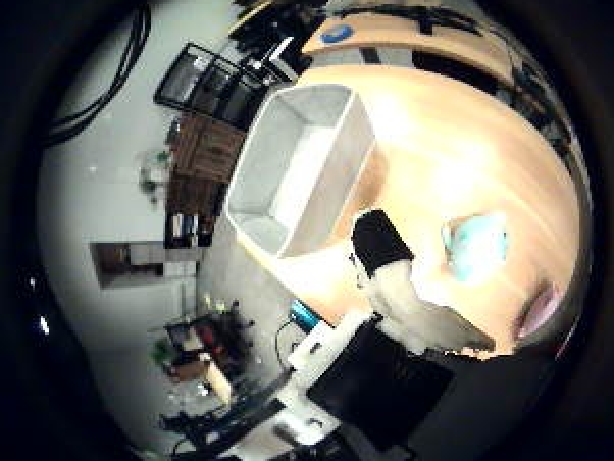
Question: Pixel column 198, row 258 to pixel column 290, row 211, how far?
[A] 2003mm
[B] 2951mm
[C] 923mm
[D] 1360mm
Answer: [B]

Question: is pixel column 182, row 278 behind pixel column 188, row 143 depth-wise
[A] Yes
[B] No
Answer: [A]

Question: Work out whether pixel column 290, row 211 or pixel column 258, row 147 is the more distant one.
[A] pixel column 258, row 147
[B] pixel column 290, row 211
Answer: [B]

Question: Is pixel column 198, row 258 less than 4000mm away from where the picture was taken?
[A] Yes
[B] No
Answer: [A]

